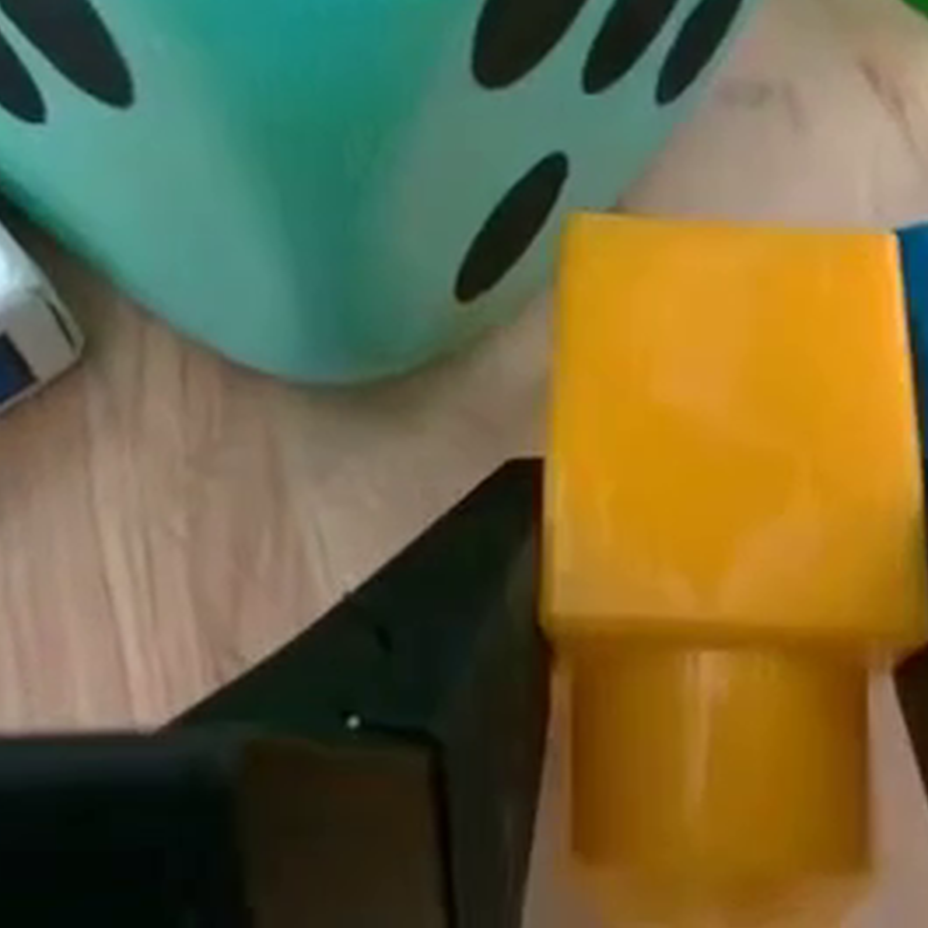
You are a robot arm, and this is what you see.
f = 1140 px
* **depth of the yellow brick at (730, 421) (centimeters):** 9.2
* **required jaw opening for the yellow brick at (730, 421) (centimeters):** 3.0
